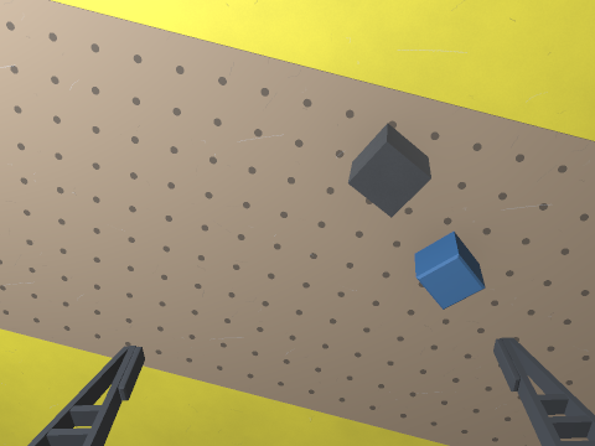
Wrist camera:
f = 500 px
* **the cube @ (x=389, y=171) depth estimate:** 24.1 cm
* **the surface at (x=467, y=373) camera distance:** 33.1 cm
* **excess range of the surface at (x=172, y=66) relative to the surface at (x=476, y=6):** 3.8 cm
